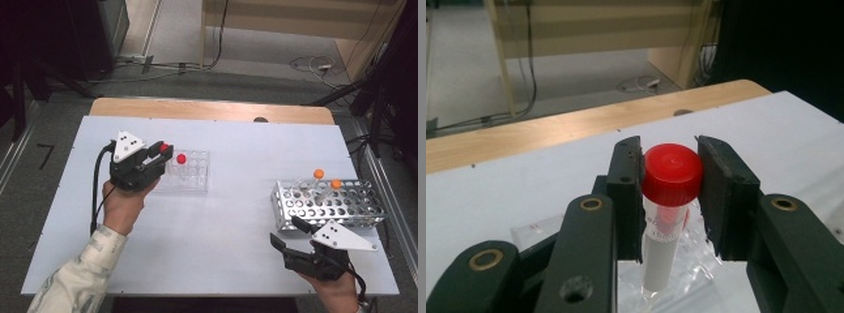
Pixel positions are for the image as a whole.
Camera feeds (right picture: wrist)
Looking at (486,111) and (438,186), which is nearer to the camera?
(438,186)

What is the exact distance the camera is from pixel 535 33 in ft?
4.43

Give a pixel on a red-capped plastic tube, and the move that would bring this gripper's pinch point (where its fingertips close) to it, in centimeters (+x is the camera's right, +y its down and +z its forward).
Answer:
(669, 196), offset (0.0, 1.2, -1.5)

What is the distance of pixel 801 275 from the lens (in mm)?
51

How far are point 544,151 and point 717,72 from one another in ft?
4.42

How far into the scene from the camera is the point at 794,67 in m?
1.10

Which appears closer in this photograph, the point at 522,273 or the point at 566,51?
the point at 522,273

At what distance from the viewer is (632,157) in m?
0.09

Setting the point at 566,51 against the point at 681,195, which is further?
the point at 566,51

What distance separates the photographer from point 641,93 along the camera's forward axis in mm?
1939

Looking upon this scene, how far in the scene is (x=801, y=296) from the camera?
5.0cm

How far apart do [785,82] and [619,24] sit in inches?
34.62

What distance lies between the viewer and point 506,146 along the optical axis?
41.0cm

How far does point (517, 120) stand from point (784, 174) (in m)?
1.47

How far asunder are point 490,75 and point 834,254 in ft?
7.33

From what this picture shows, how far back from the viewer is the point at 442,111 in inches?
62.19

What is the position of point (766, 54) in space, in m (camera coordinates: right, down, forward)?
(0.573, -0.448, 1.221)

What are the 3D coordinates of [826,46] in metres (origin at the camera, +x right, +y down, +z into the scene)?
(0.669, -0.386, 0.971)
